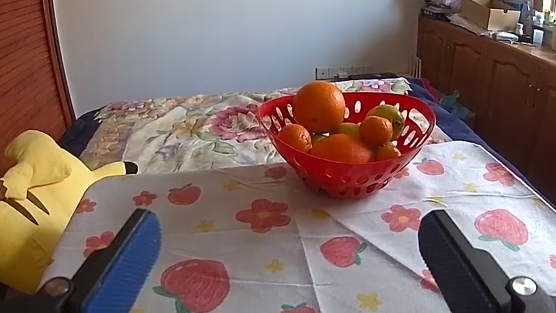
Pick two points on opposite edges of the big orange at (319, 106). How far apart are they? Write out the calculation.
True size ≈ 7.6 cm
Opposite edges: (294, 108), (345, 105)
Size in the image = √((345 − 294)² + (108 − 105)²) = 51 px
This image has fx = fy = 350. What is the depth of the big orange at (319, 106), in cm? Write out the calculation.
Depth = focal length × true size / size in the image = 350 × 7.6 / 51 = 52.2 cm
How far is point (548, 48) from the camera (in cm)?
141.6
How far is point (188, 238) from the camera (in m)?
0.386
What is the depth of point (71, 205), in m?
0.610
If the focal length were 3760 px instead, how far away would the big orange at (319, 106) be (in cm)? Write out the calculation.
Depth = focal length × true size / size in the image = 3760 × 7.6 / 51 = 560.3 cm
